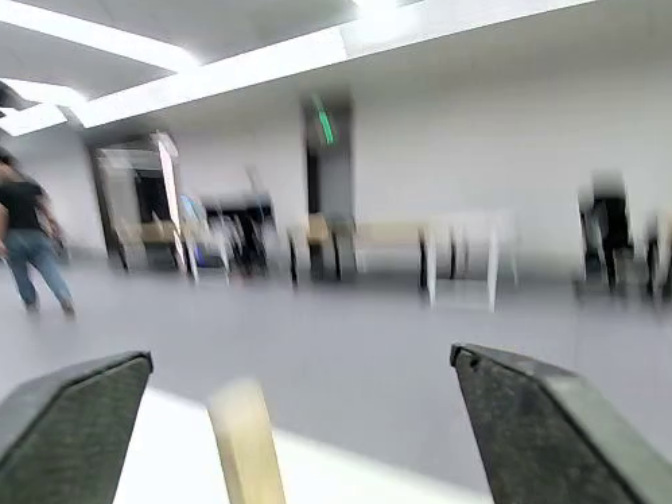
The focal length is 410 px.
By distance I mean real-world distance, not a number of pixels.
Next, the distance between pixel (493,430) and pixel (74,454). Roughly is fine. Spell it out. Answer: eight centimetres
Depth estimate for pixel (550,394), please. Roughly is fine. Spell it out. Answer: six centimetres
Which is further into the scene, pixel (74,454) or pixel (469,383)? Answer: pixel (469,383)
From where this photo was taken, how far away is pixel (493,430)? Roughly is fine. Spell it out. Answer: eight centimetres
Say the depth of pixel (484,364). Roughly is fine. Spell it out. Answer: nine centimetres
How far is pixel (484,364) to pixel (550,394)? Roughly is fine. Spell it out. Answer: two centimetres
